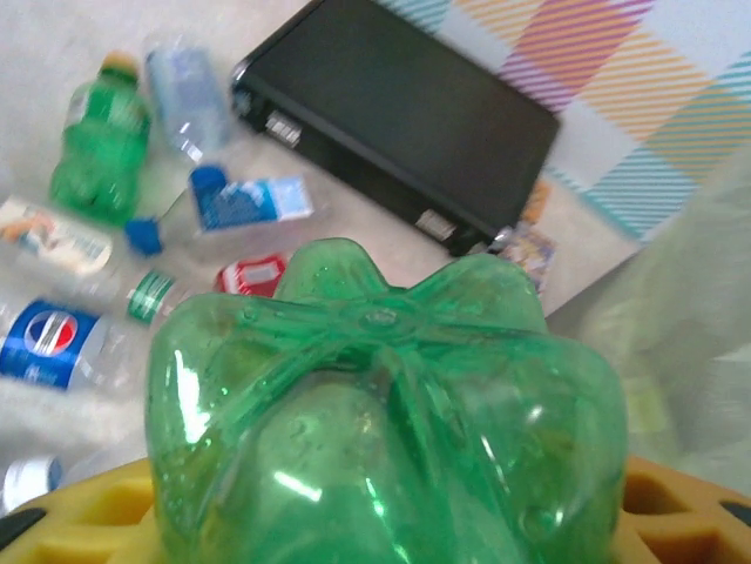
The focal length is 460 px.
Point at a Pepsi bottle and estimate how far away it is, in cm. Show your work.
Location: (68, 349)
Edge pixels: (59, 389), (77, 310)
Span in pixels = sqrt((77 - 59)^2 + (389 - 310)^2) = 81 px
Physical span: about 5.1 cm
Depth = focal length * physical span / span in pixels = 460 * 5.1 / 81 = 29.0 cm
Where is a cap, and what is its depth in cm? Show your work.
Location: (142, 232)
Edge pixels: (139, 218), (147, 255)
Span in pixels = sqrt((147 - 139)^2 + (255 - 218)^2) = 38 px
Physical span: about 2.9 cm
Depth = focal length * physical span / span in pixels = 460 * 2.9 / 38 = 35.1 cm
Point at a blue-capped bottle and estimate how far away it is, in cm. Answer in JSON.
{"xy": [223, 220], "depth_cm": 35.6}
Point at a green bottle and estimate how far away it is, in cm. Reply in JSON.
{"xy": [106, 135], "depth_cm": 35.7}
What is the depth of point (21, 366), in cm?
28.4
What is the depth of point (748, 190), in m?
0.190
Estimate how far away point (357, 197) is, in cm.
46.3
